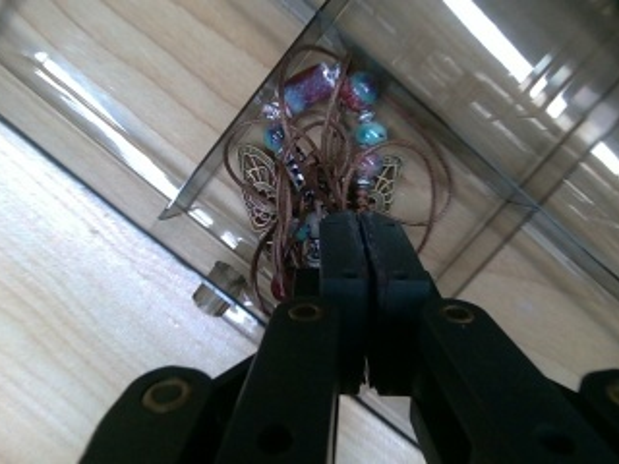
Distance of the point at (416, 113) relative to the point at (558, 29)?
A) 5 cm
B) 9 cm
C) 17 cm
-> A) 5 cm
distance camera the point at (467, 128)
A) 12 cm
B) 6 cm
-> A) 12 cm
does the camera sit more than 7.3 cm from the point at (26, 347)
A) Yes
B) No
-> A) Yes
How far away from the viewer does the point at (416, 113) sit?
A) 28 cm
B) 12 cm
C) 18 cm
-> B) 12 cm
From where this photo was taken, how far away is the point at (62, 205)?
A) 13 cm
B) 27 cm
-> A) 13 cm
